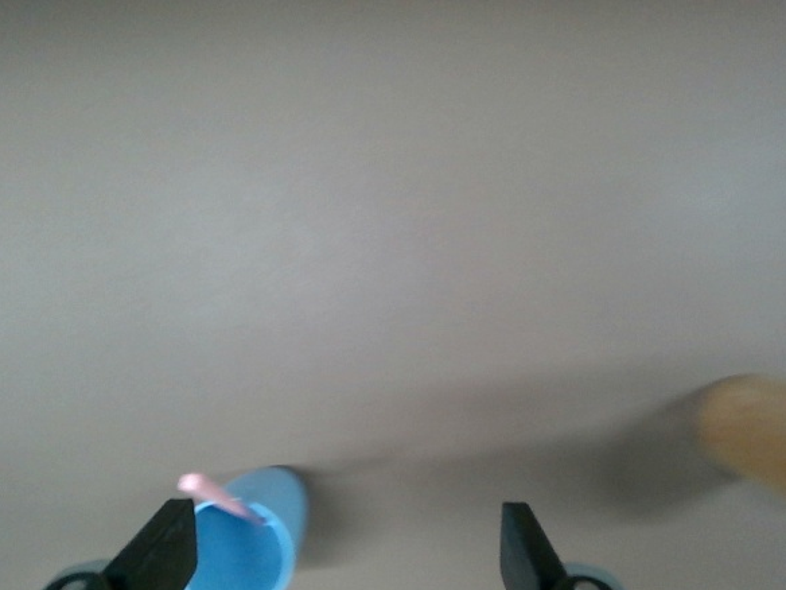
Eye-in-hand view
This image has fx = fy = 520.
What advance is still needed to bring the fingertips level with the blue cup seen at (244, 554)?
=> Something like 20.3 cm.
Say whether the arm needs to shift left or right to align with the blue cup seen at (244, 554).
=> Left, I think.
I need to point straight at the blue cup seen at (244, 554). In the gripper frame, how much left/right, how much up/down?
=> It's 9.3 cm left and 13.2 cm down in the gripper's frame.
